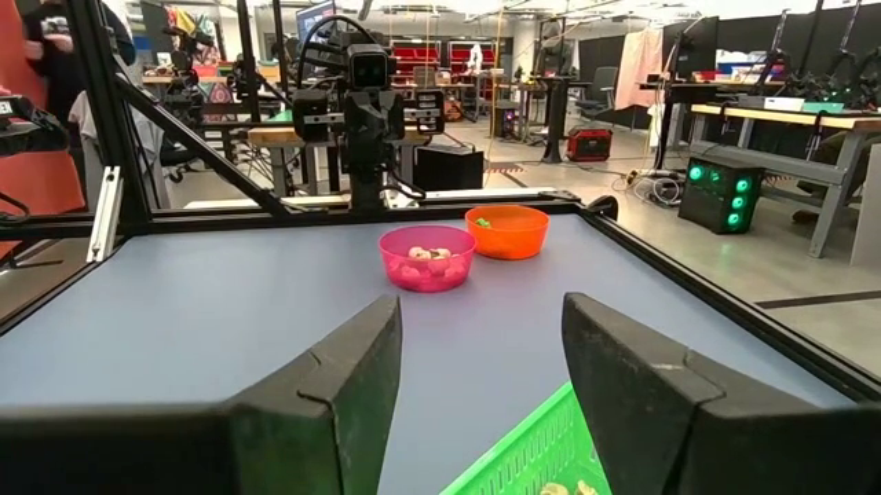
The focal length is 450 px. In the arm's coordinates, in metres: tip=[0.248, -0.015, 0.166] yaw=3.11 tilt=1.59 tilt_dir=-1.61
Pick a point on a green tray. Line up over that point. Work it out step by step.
Green tray: at (543, 454)
Where the gripper would land: below the image
Offset right in the image ≈ 0.051 m
Offset up in the image ≈ 0.109 m
Image right, in the arm's axes = (cos(yaw), sin(yaw)) = (cos(3.11), sin(3.11)) = (-1.000, 0.032)
Image up, in the arm's axes = (-sin(yaw), cos(yaw)) = (-0.032, -1.000)
Move = offset right * image right + offset up * image up = 0.051 * (-1.000, 0.032) + 0.109 * (-0.032, -1.000) = (-0.054, -0.107) m
New position = tip + move = (0.248, -0.015) + (-0.054, -0.107) = (0.194, -0.122) m
Distance to move = sqrt((-0.054)^2 + (-0.107)^2) = 0.120 m
Lined up before moving (within 0.02 m)? 0.120 >= 0.02, so no
